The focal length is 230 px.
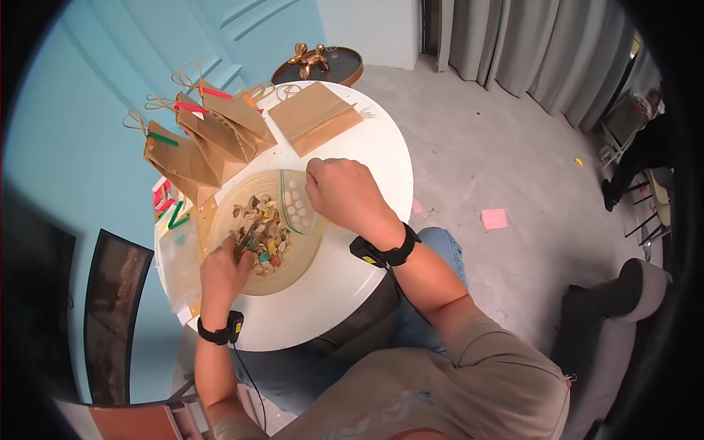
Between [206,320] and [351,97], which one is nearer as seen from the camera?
[206,320]

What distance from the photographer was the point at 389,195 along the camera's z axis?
49.5 centimetres

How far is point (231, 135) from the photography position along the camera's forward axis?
1.990 feet

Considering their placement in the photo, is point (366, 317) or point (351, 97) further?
point (366, 317)

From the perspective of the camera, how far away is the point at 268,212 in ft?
1.647

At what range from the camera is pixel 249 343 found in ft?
1.387

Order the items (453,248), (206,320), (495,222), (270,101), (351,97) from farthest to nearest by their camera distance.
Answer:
(495,222)
(270,101)
(351,97)
(453,248)
(206,320)

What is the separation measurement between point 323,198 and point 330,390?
0.408m

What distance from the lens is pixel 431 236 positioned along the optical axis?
0.461 m

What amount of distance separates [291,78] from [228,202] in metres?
0.939

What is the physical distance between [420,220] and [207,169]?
3.152 feet

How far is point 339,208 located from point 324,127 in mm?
384

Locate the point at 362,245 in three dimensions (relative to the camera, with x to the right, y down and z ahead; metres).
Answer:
(0.029, 0.047, 0.343)

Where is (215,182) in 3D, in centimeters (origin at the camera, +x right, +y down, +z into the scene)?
(-38.2, -9.4, 58.9)

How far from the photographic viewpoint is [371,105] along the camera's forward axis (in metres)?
0.615

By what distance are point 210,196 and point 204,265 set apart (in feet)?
1.032

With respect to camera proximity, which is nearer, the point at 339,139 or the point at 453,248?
the point at 453,248

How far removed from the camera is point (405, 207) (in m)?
0.484

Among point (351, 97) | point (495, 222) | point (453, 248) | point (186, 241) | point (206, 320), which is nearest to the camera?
point (206, 320)

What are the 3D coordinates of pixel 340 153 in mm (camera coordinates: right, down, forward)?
(-9, -155, 567)

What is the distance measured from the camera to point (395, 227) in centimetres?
30.9

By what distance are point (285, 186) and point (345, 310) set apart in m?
0.272

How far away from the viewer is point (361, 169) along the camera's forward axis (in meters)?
0.309
